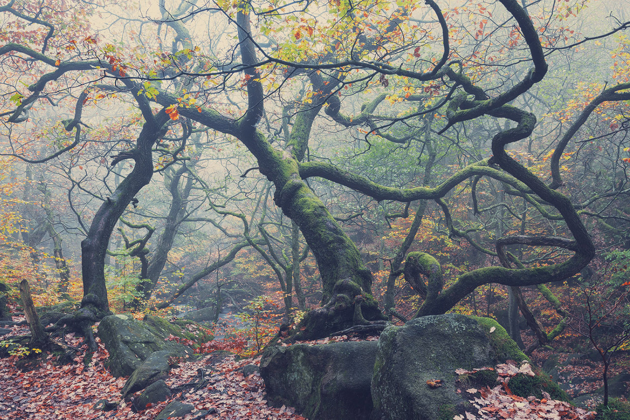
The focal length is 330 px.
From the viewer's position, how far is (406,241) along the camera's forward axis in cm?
916

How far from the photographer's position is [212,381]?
570cm

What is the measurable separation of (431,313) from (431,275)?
0.68m

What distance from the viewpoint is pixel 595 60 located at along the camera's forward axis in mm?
16736

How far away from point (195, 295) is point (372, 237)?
10.3m

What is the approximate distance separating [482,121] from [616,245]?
828 centimetres

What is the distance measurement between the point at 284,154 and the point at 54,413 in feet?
22.2

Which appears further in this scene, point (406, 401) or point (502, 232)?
point (502, 232)

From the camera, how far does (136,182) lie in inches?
354

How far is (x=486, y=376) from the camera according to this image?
3316 millimetres

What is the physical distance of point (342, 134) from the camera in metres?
21.5

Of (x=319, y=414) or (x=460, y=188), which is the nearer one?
(x=319, y=414)

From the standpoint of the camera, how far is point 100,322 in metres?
7.37

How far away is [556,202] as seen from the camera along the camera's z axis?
4.95 meters

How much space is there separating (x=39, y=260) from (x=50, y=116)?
13.7 meters

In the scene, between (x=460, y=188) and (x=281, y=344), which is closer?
(x=281, y=344)

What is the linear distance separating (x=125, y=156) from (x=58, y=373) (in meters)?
5.16

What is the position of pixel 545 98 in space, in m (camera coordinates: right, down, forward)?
(11.08, -5.38, 15.65)

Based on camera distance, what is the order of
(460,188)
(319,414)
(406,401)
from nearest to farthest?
(406,401), (319,414), (460,188)

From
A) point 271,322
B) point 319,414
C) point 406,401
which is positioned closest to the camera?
point 406,401

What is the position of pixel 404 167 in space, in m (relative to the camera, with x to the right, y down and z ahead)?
(3.53, -1.67, 12.87)

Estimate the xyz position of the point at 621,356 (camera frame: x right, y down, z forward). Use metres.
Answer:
(7.76, 3.71, 8.11)

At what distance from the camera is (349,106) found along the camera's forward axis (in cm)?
2661
